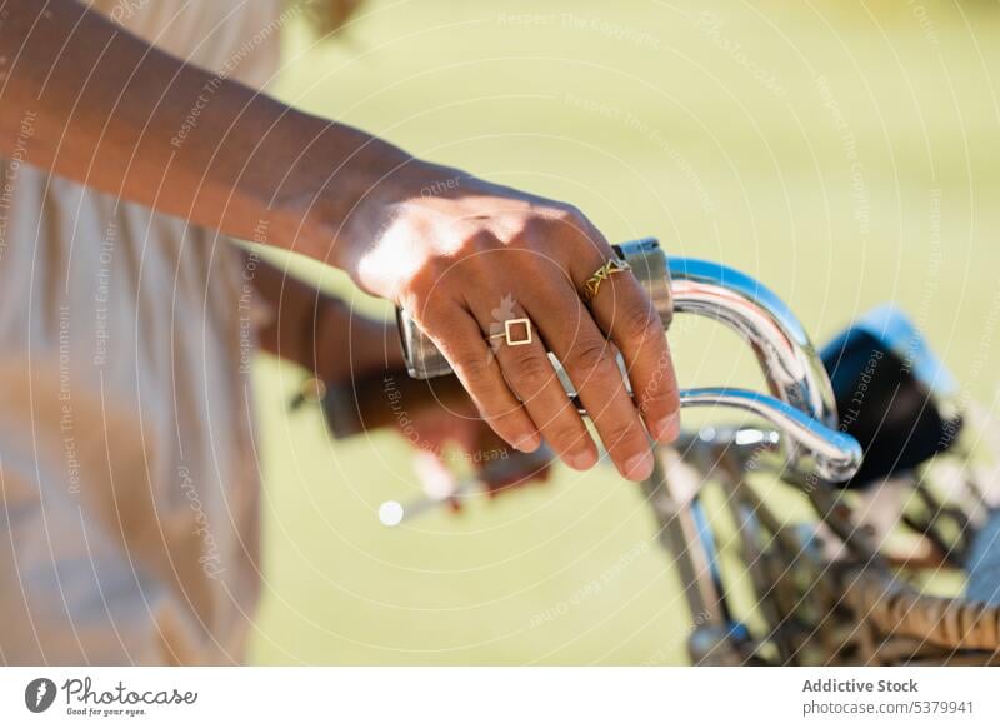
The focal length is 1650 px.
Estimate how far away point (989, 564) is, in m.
0.794
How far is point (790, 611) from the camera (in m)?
0.850
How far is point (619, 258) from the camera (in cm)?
67.1
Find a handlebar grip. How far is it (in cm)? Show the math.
Location: (629, 253)
Edge pixels: (404, 355), (669, 268)
Apparent span = √((669 − 404)² + (355 − 268)²) = 279 px
True span ≈ 11.5 cm
Depth = focal length × true span ÷ apparent span = 1650 × 11.5 ÷ 279 = 68.0 cm
